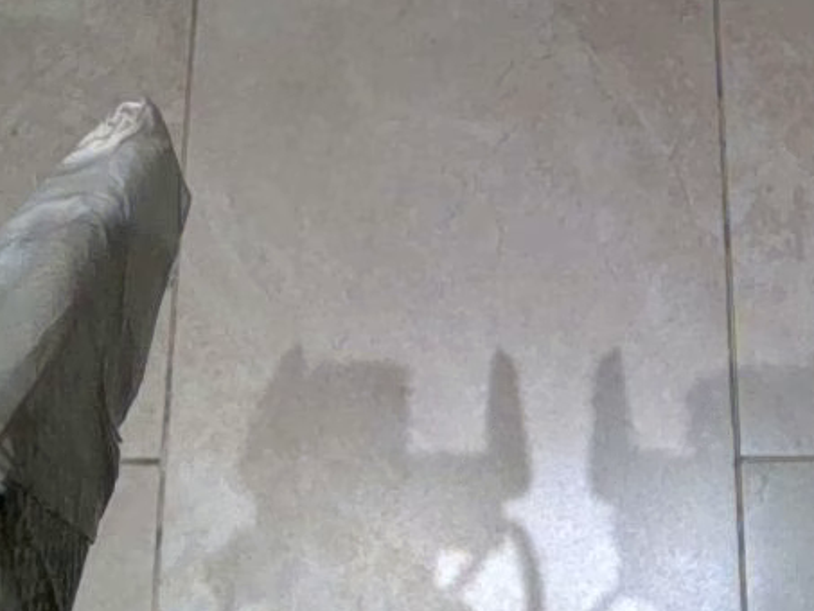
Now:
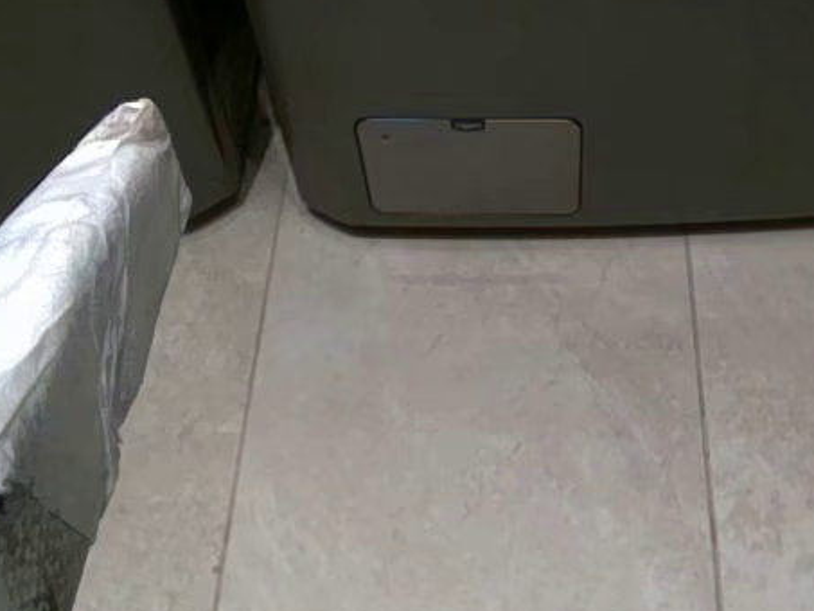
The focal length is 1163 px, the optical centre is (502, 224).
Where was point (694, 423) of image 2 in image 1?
[710, 106]
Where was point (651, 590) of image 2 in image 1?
[655, 302]
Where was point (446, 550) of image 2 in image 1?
[426, 259]
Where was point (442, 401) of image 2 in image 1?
[417, 82]
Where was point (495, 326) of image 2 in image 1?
out of view
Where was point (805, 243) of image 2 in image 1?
out of view
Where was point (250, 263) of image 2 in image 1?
out of view
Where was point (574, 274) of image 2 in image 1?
out of view
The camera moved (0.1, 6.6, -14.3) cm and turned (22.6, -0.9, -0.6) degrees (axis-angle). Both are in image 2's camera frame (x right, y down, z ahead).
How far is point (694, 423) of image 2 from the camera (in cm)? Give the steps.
In image 1: (710, 106)
Lens distortion: small
With the camera's turn undone = (710, 106) rotated by (-22.6, 0.9, 0.6) degrees = (737, 578)
Parallax in y = 578 - 423 = 155 px
Pixels from centre = 578 - 224 = 354 px
Depth = (focal length * move down - pixels from centre * move ahead) / parallax = (1163 * 6.6 - 354 * (-14.3)) / 155 = (7675.8 - (-5062.2)) / 155 = 12738 / 155 = 82.2 cm
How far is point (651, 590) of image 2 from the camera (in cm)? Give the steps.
In image 1: (655, 302)
Lens distortion: small
With the camera's turn undone = (655, 302) rotated by (-22.6, 0.9, 0.6) degrees = (689, 805)
Parallax in y = 805 - 590 = 215 px
Pixels from centre = 805 - 224 = 581 px
Depth = (focal length * move down - pixels from centre * move ahead) / parallax = (1163 * 6.6 - 581 * (-14.3)) / 215 = (7675.8 - (-8308.3)) / 215 = 15984.1 / 215 = 74.3 cm
